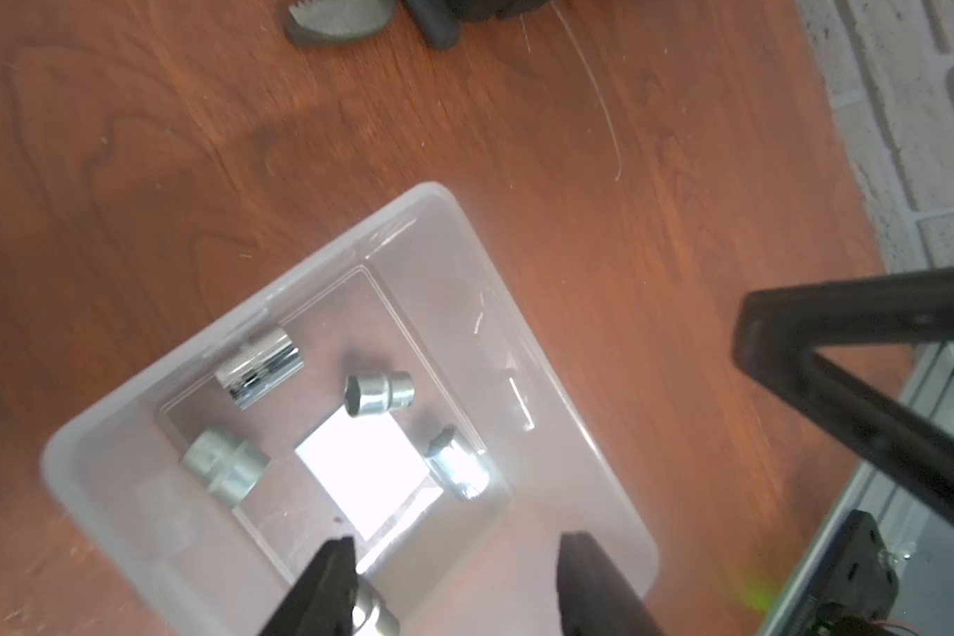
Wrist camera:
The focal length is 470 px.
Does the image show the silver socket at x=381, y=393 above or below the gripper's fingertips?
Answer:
Above.
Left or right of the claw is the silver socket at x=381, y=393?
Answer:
Left.
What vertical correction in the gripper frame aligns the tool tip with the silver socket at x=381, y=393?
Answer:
Down by 3.6 centimeters.
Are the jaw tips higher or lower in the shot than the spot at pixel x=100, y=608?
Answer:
Higher.
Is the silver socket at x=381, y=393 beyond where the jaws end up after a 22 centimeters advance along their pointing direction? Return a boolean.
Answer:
False
